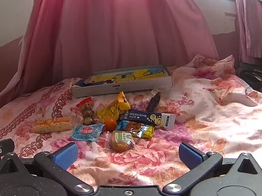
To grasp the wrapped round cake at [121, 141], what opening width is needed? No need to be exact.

2 inches or so.

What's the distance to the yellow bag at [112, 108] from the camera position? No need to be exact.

I'd say 18 inches.

